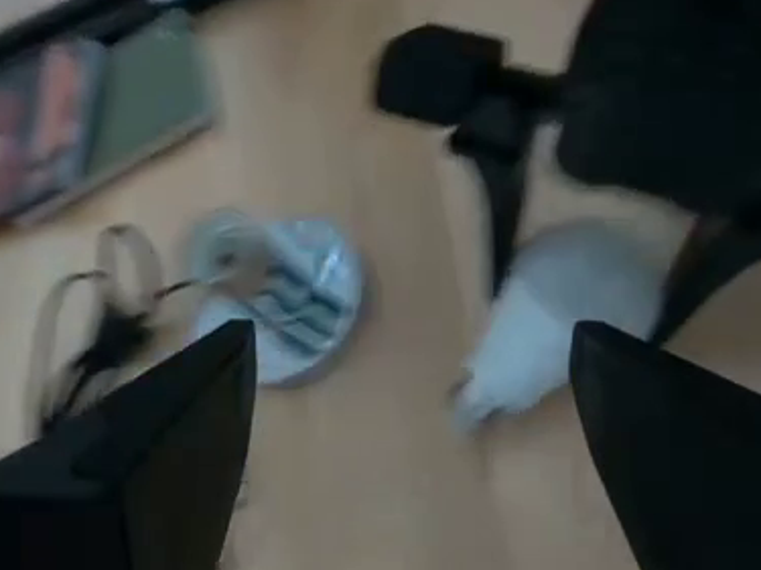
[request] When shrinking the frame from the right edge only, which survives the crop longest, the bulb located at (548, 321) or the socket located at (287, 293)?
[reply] the socket
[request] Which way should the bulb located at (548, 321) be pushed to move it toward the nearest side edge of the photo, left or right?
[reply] right
